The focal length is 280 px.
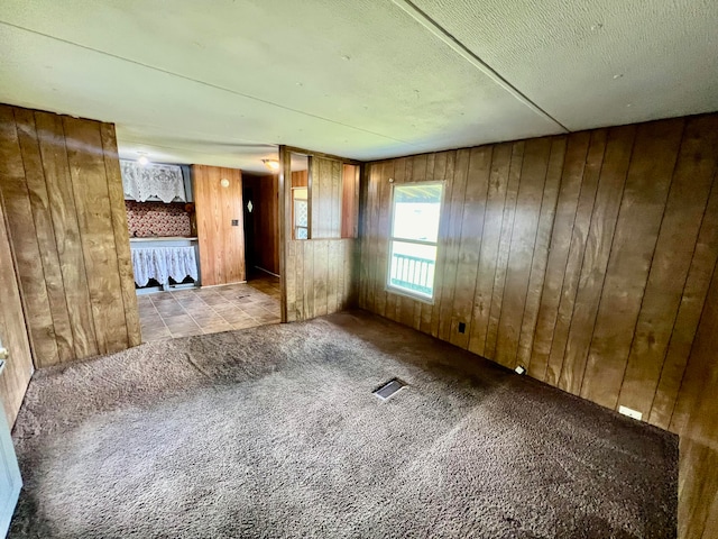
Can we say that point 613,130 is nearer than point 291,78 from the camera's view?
No

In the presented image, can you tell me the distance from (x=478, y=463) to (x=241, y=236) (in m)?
5.38

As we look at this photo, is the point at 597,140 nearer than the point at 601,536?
No

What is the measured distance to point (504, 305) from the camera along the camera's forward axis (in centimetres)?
281

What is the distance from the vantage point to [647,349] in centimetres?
204

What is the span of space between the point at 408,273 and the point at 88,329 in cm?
349

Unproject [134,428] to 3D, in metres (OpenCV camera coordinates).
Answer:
(-1.50, 1.06, 1.87)

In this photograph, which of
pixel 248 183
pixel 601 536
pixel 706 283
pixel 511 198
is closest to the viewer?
pixel 601 536

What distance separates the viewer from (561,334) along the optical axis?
8.08 ft

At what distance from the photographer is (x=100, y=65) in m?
1.45

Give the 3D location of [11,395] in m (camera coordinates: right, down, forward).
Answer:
(-2.31, 0.84, 1.86)

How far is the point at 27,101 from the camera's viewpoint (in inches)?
80.3

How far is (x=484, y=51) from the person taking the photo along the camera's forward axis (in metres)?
1.20

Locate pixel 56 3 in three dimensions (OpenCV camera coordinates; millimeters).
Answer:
(-1083, -950, 1002)

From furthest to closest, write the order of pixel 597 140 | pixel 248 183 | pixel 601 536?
pixel 248 183
pixel 597 140
pixel 601 536

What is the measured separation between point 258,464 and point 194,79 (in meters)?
2.24

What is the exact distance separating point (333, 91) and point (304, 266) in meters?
2.42

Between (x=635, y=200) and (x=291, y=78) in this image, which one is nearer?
(x=291, y=78)

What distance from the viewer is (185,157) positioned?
14.1ft

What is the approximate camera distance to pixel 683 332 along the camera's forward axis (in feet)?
6.23

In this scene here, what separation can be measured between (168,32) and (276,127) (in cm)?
140

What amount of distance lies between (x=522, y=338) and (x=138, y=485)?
3.05 meters

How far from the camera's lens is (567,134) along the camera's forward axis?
2.32m
